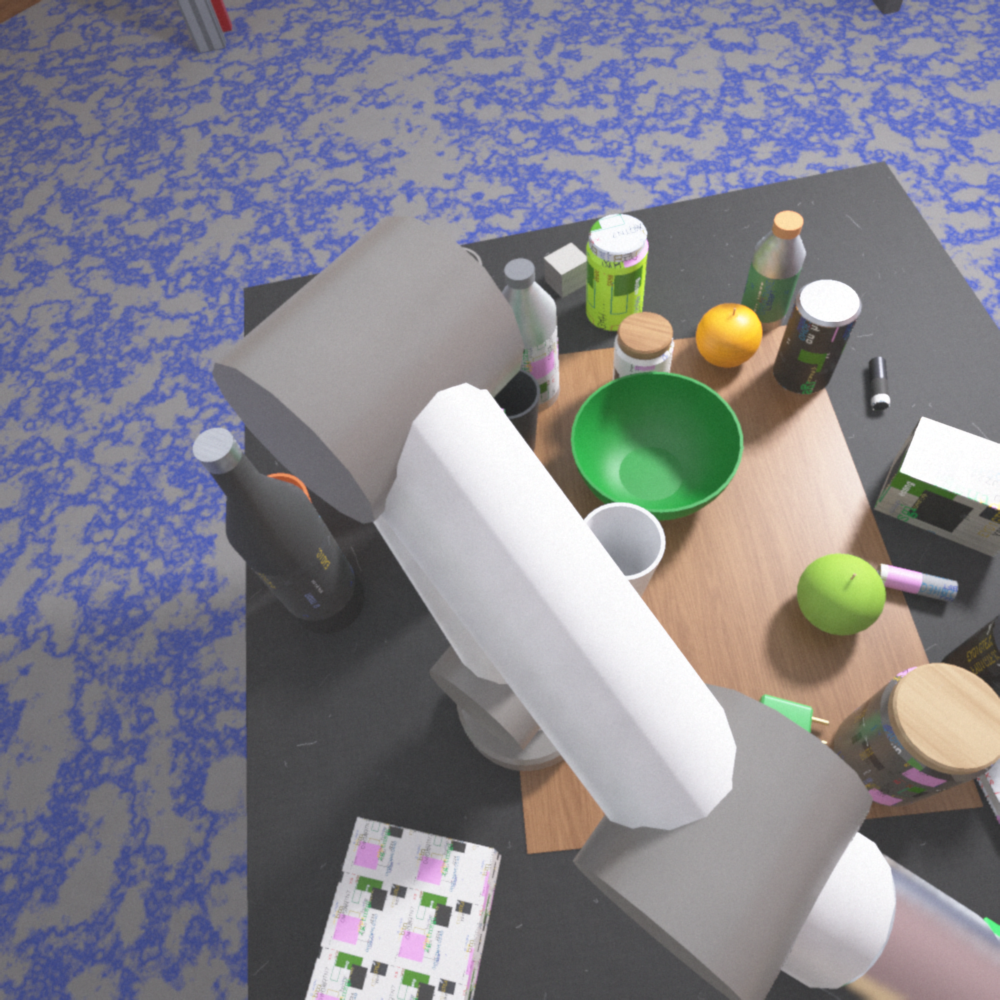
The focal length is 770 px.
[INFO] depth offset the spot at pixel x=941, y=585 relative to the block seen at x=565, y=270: -231 mm.
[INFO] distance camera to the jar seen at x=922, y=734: 557 mm.
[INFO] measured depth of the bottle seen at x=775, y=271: 864 mm.
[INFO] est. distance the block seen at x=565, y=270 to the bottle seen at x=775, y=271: 256 mm.
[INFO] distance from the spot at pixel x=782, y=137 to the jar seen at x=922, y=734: 2127 mm.
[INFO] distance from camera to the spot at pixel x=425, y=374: 325 mm.
